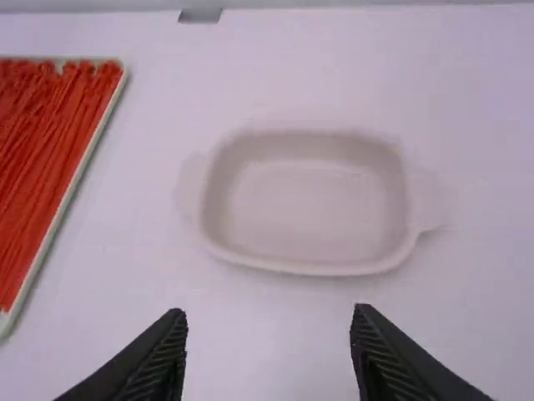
Question: How far does the camera sit from the white rectangular baking dish, in millimeters?
Answer: about 269 mm

Question: Need to know how long the white rectangular baking dish is before moving on. In millimeters, please.
Answer: about 224 mm

